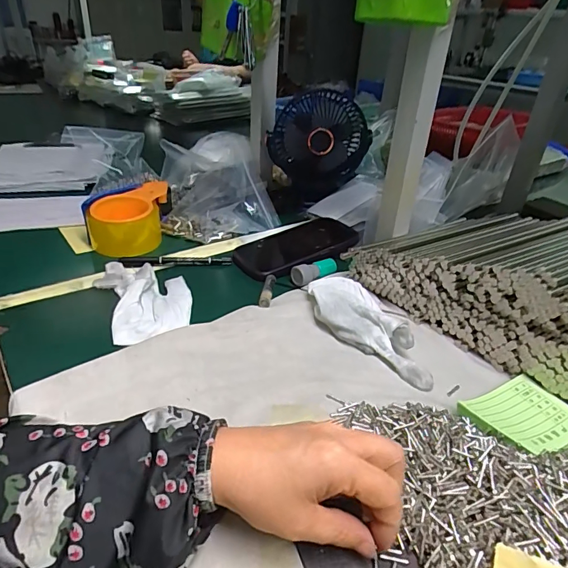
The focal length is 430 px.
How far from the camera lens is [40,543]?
0.23 meters

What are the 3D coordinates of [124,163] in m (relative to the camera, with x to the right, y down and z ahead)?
(-0.291, -0.220, 0.782)

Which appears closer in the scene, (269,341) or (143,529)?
(143,529)

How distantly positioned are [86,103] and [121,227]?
3.873 ft

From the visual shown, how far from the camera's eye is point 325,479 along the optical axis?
23.2 centimetres

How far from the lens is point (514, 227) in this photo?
532 millimetres

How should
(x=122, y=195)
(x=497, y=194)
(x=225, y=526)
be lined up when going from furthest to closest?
1. (x=497, y=194)
2. (x=122, y=195)
3. (x=225, y=526)

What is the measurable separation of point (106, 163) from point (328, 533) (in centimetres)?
72.5

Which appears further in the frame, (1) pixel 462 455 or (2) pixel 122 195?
(2) pixel 122 195

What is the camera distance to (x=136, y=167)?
0.80 meters

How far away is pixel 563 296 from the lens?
34.6cm

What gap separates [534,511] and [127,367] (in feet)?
1.07

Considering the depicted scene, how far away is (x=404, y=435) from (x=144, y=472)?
194 mm

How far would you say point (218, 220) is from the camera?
615mm

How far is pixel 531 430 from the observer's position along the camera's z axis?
0.34m

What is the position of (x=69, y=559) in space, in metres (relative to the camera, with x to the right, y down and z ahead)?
(-0.111, 0.142, 0.221)

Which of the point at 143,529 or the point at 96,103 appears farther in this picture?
the point at 96,103

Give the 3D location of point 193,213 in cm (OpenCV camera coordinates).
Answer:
(-13.4, -10.3, 62.9)

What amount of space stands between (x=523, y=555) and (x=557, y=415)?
0.519 ft

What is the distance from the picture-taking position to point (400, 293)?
18.90 inches

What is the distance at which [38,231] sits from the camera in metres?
0.62

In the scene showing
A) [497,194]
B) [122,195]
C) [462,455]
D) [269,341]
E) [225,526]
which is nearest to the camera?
[225,526]

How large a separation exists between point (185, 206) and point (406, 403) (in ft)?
1.40
